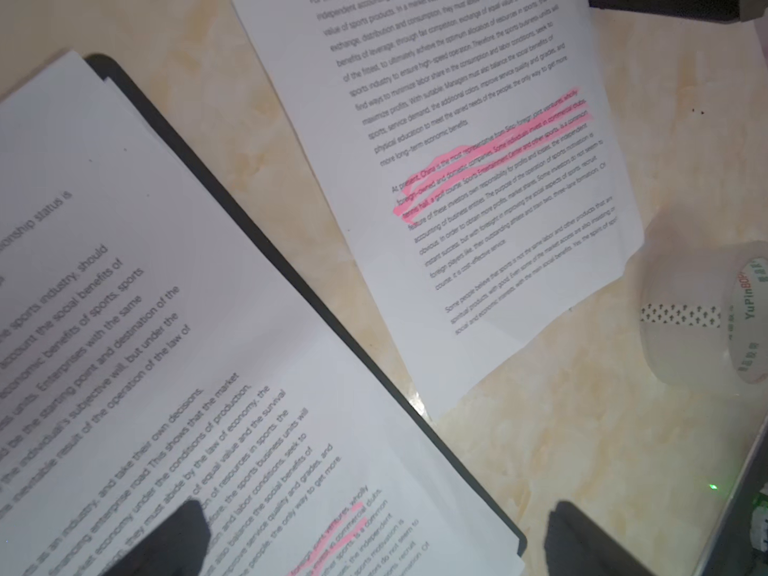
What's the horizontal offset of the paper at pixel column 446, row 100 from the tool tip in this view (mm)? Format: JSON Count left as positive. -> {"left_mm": -40}
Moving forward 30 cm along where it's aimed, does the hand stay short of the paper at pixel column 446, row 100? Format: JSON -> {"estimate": false}
